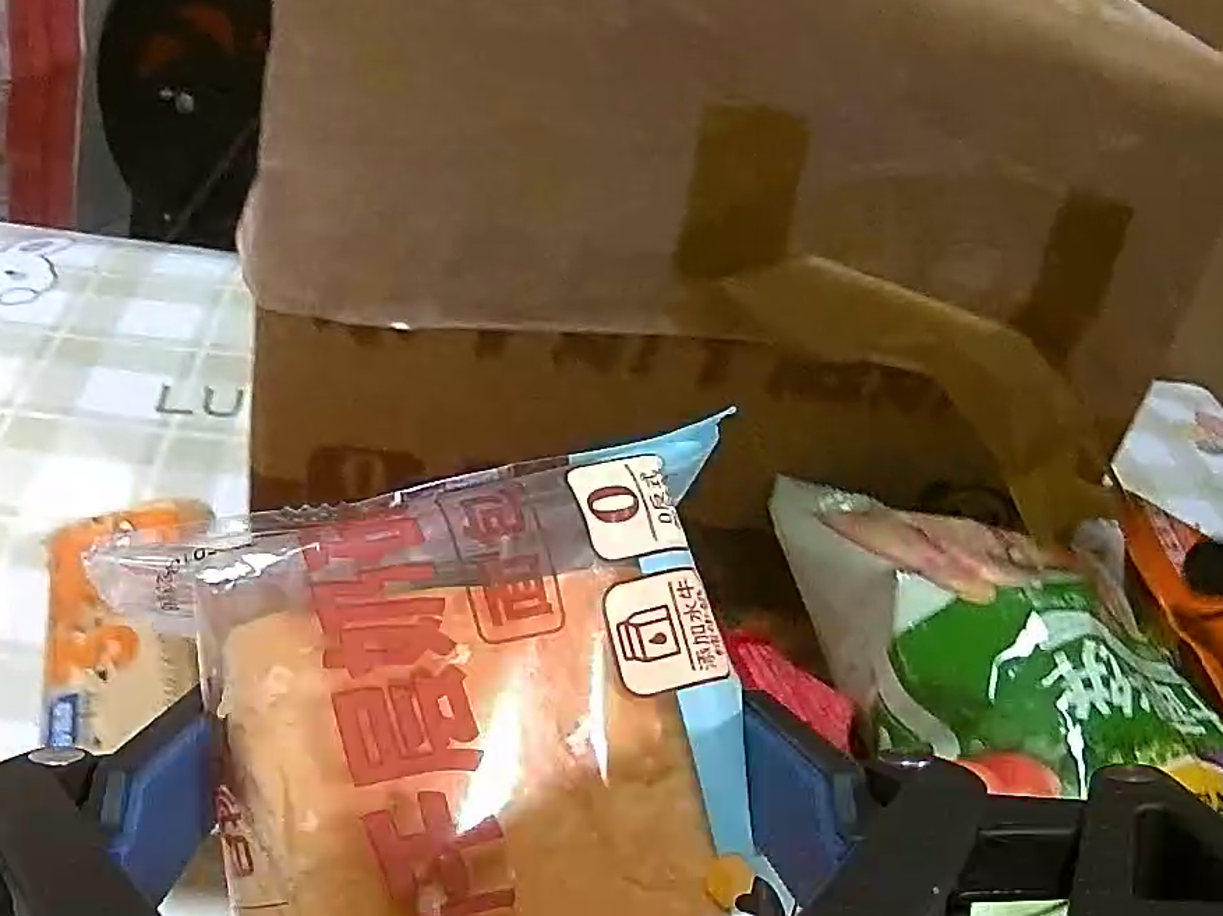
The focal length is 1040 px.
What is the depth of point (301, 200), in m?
0.263
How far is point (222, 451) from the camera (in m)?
0.386
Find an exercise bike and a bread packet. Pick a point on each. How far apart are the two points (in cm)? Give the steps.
Exercise bike: at (193, 10), depth ≈ 124.0 cm
Bread packet: at (472, 696), depth ≈ 12.7 cm
Difference across the image ≈ 72.3 cm
Depth difference = 124.0 - 12.7 = 111.3 cm
Straight-line distance = √(difference across the image² + depth difference²) = √(72.3² + 111.3²) = 132.7 cm
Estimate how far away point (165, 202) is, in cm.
140.9
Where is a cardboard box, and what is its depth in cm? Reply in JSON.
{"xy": [635, 135], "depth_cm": 25.2}
